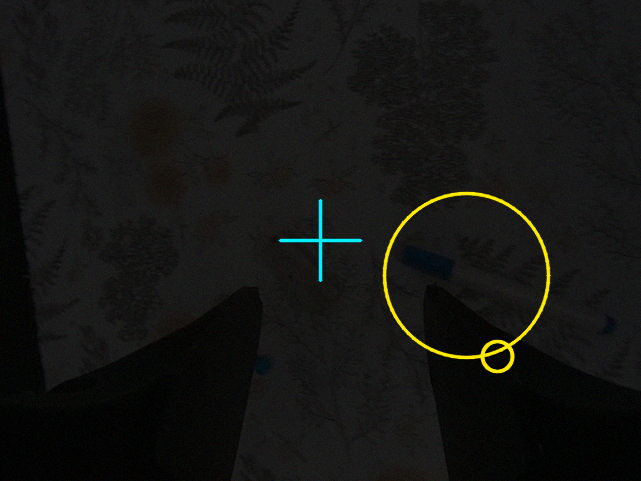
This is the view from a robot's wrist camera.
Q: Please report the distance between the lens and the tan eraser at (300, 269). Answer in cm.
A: 29.3 cm
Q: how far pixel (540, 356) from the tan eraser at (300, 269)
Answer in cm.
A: 21.2 cm
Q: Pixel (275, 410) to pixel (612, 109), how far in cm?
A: 27.0 cm
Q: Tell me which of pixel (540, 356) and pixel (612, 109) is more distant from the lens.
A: Pixel (612, 109)
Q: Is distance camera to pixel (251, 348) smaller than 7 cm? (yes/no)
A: No
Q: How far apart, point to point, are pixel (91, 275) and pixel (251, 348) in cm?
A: 24.8 cm
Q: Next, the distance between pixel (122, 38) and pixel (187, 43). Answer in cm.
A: 5.0 cm
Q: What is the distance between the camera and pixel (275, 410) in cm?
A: 30.6 cm
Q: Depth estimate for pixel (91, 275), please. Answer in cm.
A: 34.0 cm
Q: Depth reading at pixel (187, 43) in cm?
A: 32.8 cm
